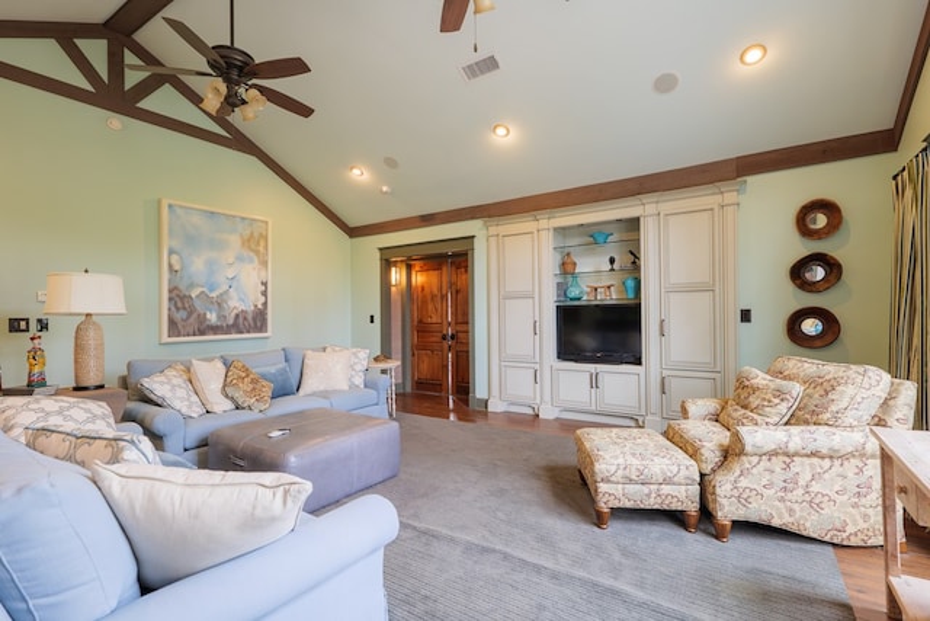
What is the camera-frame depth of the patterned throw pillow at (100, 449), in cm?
127.5
